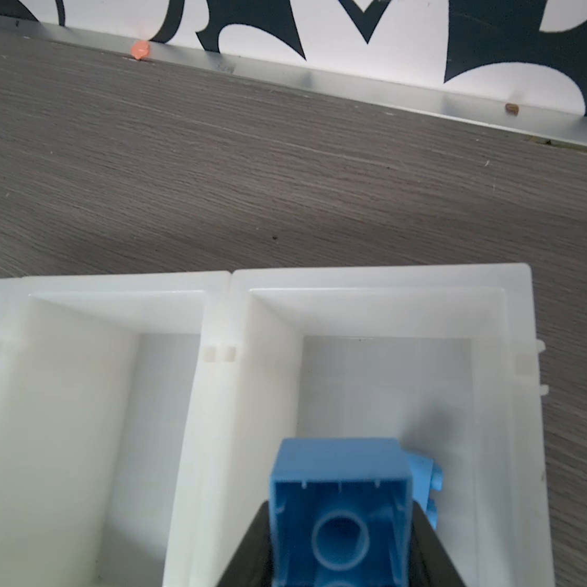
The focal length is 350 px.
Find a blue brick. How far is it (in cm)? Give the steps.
Location: (340, 483)
Opposite edges: (270, 533), (410, 533)
Size in pixels = 410 - 270 = 140 px
Actual size: about 2.9 cm
Depth = focal length * actual size / size in pixels = 350 * 2.9 / 140 = 7.2 cm
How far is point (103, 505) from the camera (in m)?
0.213
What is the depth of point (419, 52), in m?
0.257
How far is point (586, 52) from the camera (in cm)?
21.3
